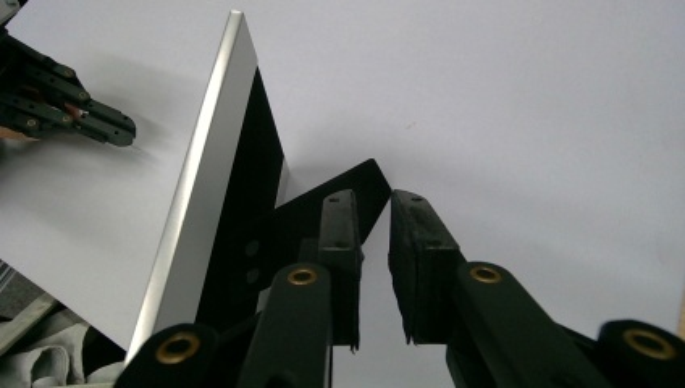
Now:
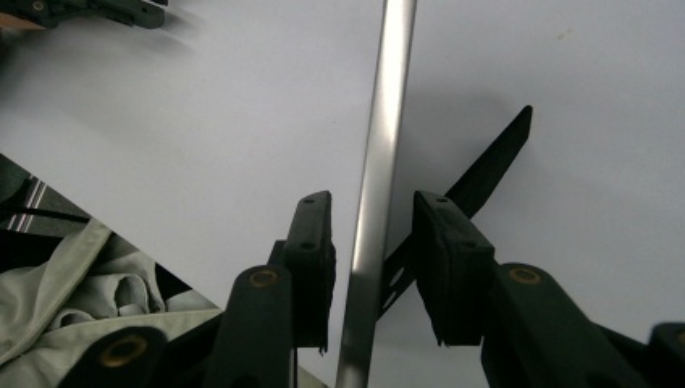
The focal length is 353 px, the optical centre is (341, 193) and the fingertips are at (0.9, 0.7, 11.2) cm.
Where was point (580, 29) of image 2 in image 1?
[421, 122]
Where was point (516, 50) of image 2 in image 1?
[381, 135]
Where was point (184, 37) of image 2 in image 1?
[153, 153]
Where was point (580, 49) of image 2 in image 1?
[422, 134]
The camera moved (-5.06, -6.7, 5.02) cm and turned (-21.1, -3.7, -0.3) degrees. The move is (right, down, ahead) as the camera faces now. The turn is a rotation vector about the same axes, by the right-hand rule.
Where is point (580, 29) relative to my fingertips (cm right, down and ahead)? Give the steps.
Same point in image 1: (421, 122)
Lens distortion: small
With the camera's turn undone = (421, 122) rotated by (21.1, 3.7, 0.3) degrees = (462, -34)
Disparity in x = 462 - 580 = -118 px
Pixels from centre = 462 - 341 = 121 px
Depth = (focal length * move right - pixels from centre * move ahead) / disparity = (353 * (-5.06) - 121 * 5.02) / (-118) = (-1786.18 - 607.42) / (-118) = -2393.6 / (-118) = 20.3 cm
Right of the camera ~ 13.9 cm
Down from the camera ~ -9.5 cm
From the fingertips = (right, down, depth) - fingertips = (13.9, -9.5, 20.3) - (0.9, 0.7, 11.2) = (13.0, -10.2, 9.1) cm
Would the fingertips close on that exact spot? no
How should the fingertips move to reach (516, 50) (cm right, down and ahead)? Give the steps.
Same point in image 1: (381, 135)
Lens distortion: small
With the camera's turn undone = (381, 135) rotated by (21.1, 3.7, 0.3) degrees = (413, -16)
Disparity in x = 413 - 516 = -103 px
Pixels from centre = 413 - 341 = 72 px
Depth = (focal length * move right - pixels from centre * move ahead) / disparity = (353 * (-5.06) - 72 * 5.02) / (-103) = (-1786.18 - 361.44) / (-103) = -2147.62 / (-103) = 20.9 cm
Right of the camera = (x - centre x) * depth / focal length = (516 - 341) * 20.9 / 353 = 10.4 cm
Down from the camera = (y - centre y) * depth / focal length = (50 - 193) * 20.9 / 353 = -8.5 cm
From the fingertips = (right, down, depth) - fingertips = (10.4, -8.5, 20.9) - (0.9, 0.7, 11.2) = (9.5, -9.2, 9.7) cm
Would the fingertips close on that exact spot? no
